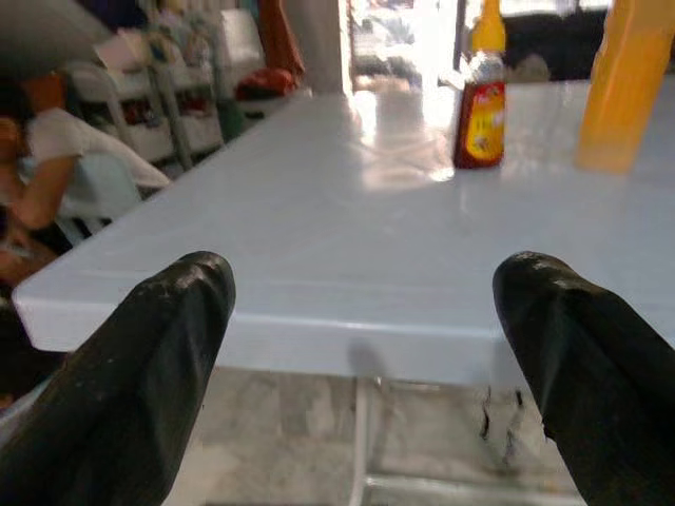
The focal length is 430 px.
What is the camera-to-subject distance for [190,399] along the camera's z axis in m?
0.08

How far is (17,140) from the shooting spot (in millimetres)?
949

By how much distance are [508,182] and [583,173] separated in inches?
2.98

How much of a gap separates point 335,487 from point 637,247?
77.7 centimetres

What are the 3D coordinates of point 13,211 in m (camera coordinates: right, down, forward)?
(-0.682, -0.085, 0.888)

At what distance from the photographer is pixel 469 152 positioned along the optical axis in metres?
0.43

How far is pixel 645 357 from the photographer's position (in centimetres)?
6.1

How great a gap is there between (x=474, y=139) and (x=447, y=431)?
0.75 metres

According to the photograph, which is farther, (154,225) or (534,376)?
(154,225)

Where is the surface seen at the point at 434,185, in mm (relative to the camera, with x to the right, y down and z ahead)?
(90, -65, 416)

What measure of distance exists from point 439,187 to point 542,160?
0.13 m

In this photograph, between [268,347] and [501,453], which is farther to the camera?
[501,453]

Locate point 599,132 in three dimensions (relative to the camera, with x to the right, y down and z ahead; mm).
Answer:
(245, -114, 407)

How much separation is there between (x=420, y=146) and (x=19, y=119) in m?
0.92

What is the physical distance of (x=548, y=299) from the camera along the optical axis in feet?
0.26

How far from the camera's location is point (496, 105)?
0.41 meters

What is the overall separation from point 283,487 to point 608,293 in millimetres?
942

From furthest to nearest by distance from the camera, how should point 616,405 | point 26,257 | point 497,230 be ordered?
point 26,257
point 497,230
point 616,405

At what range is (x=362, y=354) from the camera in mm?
237

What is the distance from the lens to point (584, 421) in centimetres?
6.9

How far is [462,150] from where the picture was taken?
433 mm

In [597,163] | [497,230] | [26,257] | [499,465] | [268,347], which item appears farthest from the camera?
[26,257]

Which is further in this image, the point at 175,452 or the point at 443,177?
the point at 443,177
